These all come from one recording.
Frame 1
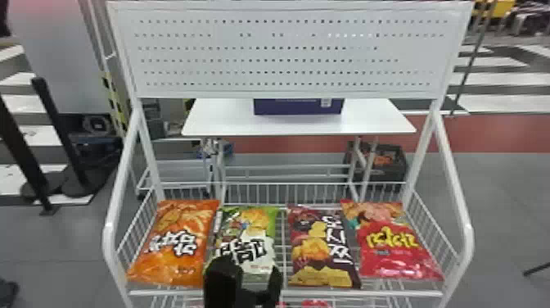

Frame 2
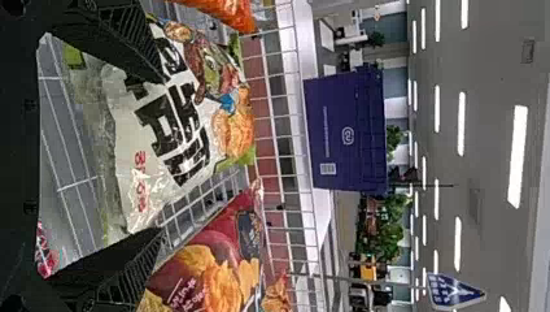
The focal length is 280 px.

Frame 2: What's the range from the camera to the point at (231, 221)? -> 300 mm
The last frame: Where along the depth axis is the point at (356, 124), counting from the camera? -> 1152 mm
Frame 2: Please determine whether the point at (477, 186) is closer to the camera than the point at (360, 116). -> no
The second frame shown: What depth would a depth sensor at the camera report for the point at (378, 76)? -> 1060 mm
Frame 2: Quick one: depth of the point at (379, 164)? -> 1153 mm
